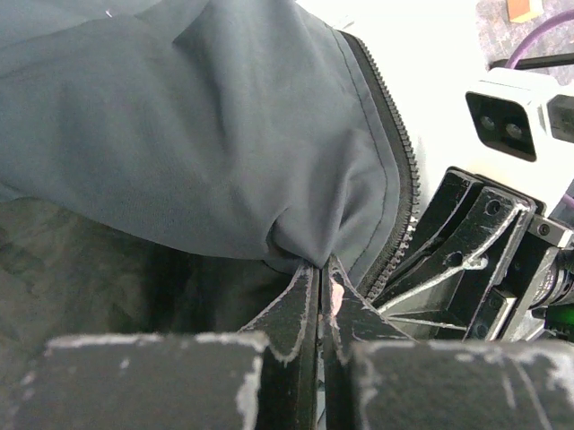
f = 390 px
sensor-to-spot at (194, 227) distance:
0.16 meters
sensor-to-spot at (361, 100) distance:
0.17 meters
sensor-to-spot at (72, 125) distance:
0.16 meters
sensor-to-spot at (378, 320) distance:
0.09 meters
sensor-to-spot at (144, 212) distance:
0.16 meters
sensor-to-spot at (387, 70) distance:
0.35 meters
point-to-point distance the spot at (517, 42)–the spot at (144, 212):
0.54 meters
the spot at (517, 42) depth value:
0.49 meters
